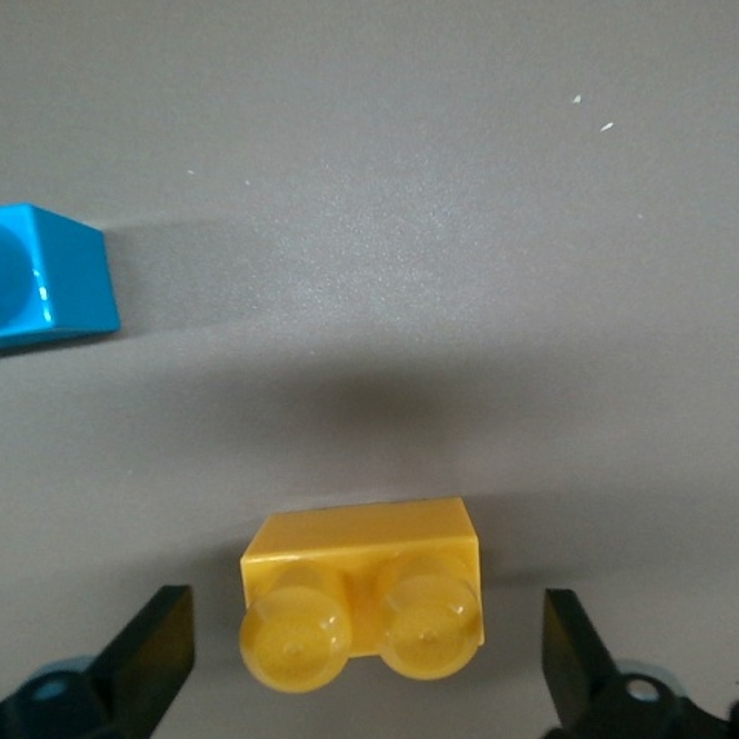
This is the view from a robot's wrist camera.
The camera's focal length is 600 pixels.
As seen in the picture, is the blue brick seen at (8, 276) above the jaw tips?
Yes.

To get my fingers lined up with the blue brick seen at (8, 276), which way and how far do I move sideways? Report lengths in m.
0.080 m to the left, more or less.

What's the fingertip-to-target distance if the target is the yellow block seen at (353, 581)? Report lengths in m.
I'd put it at 0.014 m.

